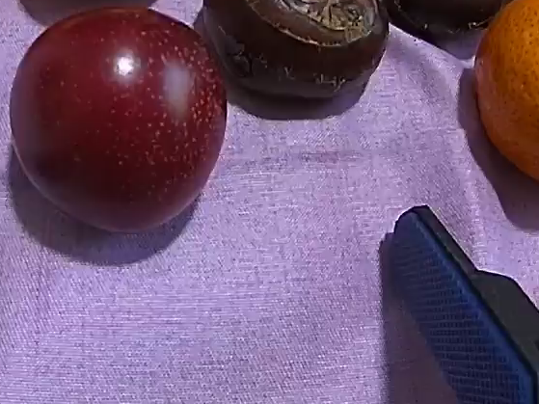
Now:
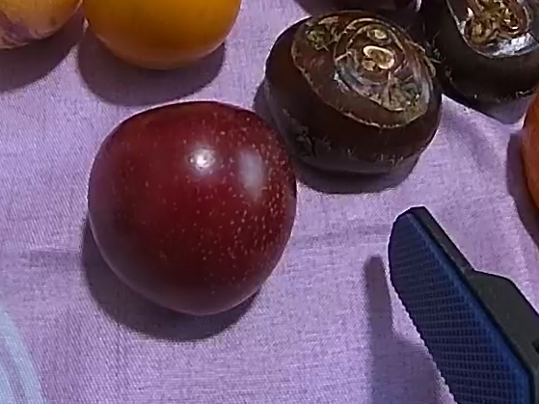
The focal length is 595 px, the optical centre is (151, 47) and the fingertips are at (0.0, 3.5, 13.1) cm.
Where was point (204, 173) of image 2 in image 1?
[122, 73]
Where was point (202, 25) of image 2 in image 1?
out of view
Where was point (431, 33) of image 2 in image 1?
out of view
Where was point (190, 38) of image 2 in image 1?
out of view
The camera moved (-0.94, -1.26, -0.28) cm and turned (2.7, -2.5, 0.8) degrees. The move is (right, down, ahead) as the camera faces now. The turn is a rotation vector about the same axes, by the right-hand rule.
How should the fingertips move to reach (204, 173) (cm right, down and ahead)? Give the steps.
In image 1: (122, 73)
Lens distortion: small
Corrected for the turn = (122, 73) rotated by (-2.7, 2.5, -0.8) degrees = (149, 101)
Disparity in y = 101 − 173 = -72 px
Pixels from centre = 101 − 47 = 54 px
Depth = (focal length × move down − pixels from centre × move ahead) / disparity = (595 × (-1.26) − 54 × (-0.28)) / (-72) = (-749.7 − (-15.12)) / (-72) = -734.58 / (-72) = 10.2 cm
Right of the camera = (x − centre x) × depth / focal length = (204 − 151) × 10.2 / 595 = 0.9 cm
Down from the camera = (y − centre y) × depth / focal length = (173 − 47) × 10.2 / 595 = 2.2 cm
Offset = (right, down, depth) − fingertips = (0.9, 2.2, 10.2) − (0.0, 3.5, 13.1) = (0.9, -1.3, -2.9) cm
Between the fingers? no
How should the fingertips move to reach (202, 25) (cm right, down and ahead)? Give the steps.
In image 1: out of view, so can't triangulate
Depth by eye ≈ 13.6 cm
Right of the camera = (x − centre x) × depth / focal length = (202 − 151) × 13.6 / 595 = 1.2 cm
Down from the camera = (y − centre y) × depth / focal length = (25 − 47) × 13.6 / 595 = -0.5 cm
Offset = (right, down, depth) − fingertips = (1.2, -0.5, 13.6) − (0.0, 3.5, 13.1) = (1.2, -4.0, 0.5) cm
Between the fingers? no
